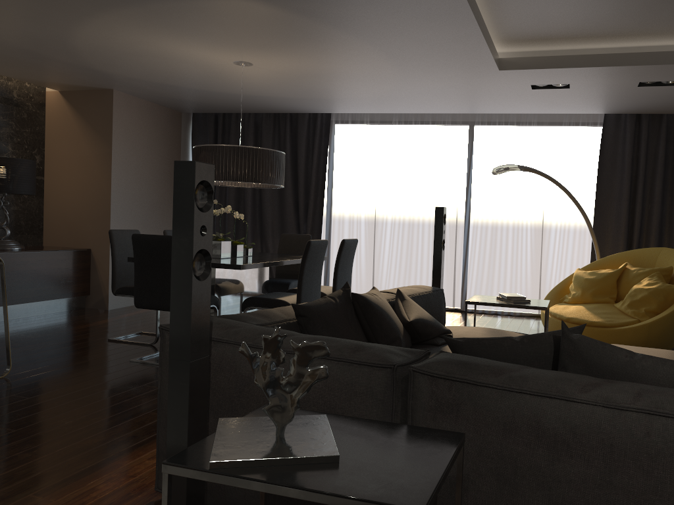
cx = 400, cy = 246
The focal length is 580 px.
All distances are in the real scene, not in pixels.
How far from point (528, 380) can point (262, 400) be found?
91 centimetres

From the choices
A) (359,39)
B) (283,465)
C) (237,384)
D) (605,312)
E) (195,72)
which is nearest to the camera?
(283,465)

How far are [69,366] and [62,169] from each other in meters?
3.51

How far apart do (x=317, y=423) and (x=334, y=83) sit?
4.78m

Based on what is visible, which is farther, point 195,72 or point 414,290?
point 195,72

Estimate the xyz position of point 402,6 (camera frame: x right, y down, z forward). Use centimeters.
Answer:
(1, -153, 369)

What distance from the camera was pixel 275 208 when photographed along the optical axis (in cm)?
790

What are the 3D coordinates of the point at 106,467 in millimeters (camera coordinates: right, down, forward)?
(-1282, 963, 2526)

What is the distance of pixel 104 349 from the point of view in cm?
469

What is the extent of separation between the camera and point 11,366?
385 cm

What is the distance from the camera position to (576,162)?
23.9ft

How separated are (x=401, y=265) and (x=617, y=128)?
316 cm

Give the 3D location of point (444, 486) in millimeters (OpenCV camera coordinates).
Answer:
(126, 696, 1677)

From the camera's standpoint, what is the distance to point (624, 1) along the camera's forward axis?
3923 mm

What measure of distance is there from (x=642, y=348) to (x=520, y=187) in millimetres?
4061

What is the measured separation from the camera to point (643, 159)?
6.74m

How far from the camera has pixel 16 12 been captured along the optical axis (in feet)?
13.4

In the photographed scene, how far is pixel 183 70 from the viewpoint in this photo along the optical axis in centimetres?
552

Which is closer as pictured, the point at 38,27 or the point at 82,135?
the point at 38,27

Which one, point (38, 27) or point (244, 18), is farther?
point (38, 27)

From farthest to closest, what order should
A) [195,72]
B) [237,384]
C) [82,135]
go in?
[82,135] > [195,72] > [237,384]

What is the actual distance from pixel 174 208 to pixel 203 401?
1.93 feet

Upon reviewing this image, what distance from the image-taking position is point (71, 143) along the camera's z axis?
22.0 feet
